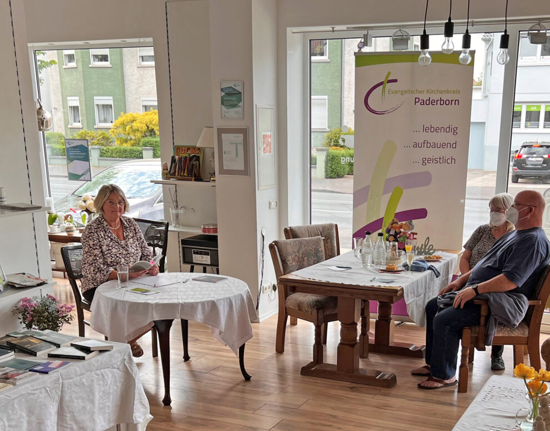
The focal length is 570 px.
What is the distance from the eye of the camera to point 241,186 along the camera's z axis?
5.21 m

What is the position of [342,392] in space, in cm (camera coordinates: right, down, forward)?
(46, 120, 390)

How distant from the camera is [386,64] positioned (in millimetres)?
5094

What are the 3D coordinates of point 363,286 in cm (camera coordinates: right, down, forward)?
(58, 47, 378)

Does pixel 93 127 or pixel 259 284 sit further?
pixel 93 127

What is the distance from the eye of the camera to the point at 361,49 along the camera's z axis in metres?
5.21

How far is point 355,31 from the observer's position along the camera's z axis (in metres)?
5.35

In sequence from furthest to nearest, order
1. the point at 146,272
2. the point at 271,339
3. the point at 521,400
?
the point at 271,339, the point at 146,272, the point at 521,400

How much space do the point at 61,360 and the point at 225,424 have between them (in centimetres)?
128

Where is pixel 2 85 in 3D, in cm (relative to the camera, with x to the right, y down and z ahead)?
(-158, -75, 333)

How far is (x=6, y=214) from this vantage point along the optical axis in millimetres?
3050

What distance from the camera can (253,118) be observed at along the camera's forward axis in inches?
199

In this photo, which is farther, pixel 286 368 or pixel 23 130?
pixel 286 368

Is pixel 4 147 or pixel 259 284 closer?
pixel 4 147

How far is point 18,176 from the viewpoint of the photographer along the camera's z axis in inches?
136

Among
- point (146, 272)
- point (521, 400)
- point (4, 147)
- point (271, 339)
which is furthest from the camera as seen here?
point (271, 339)

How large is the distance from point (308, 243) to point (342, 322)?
3.07ft

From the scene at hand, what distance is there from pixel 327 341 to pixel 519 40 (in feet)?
10.0

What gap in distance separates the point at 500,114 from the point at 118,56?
4.05 metres

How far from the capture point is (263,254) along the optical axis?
5.35 meters

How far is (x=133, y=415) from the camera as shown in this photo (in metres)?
2.77

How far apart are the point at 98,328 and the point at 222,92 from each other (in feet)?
7.92

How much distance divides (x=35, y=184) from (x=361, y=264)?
2.37 metres
